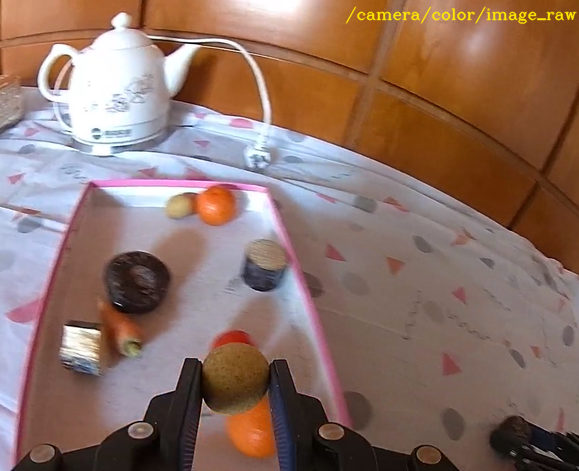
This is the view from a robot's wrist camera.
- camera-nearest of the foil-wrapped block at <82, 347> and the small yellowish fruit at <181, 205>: the foil-wrapped block
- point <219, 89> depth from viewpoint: 19.5 inches
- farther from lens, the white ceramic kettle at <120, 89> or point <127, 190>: the white ceramic kettle at <120, 89>
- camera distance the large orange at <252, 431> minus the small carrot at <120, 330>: -1.3 inches
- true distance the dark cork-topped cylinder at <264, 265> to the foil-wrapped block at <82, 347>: 5.8 inches
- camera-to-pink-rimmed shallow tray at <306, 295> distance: 9.4 inches
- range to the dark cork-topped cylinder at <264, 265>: 10.0 inches
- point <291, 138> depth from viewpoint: 20.1 inches
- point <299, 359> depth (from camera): 8.8 inches
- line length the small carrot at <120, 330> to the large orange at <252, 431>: 4.1 inches
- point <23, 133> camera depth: 15.4 inches
